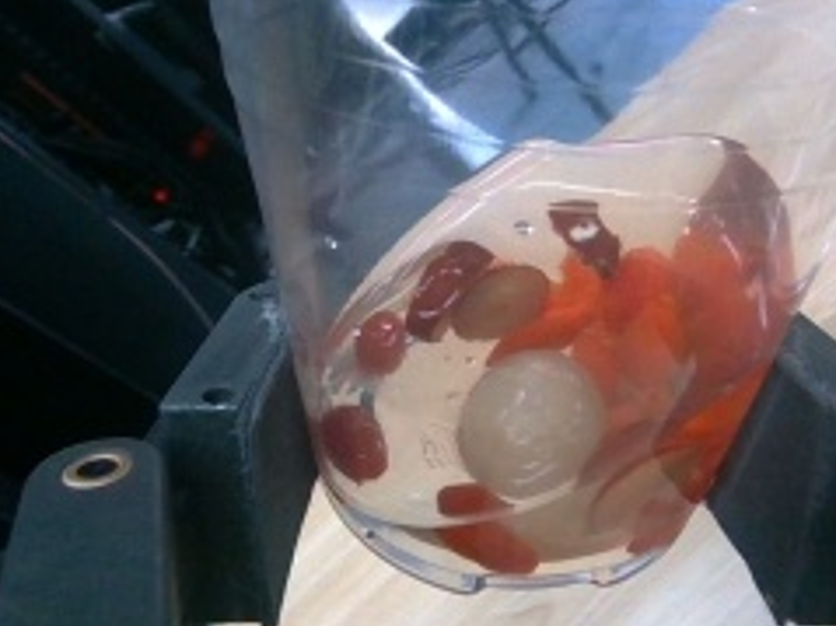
Jaw opening for the pale round fruit at pixel (533, 403)? -> Approximately 0.014 m.
What distance is the plastic cup from the camera at? -> 0.069 m, roughly.
